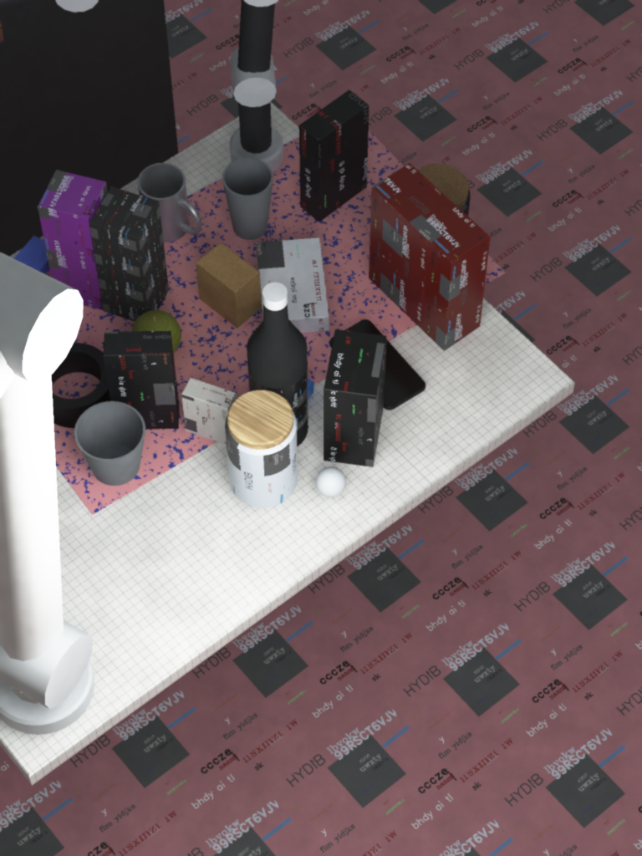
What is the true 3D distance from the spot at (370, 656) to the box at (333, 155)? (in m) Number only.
0.86

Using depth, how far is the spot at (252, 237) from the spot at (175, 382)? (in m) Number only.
0.32

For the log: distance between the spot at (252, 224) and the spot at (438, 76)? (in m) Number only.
1.19

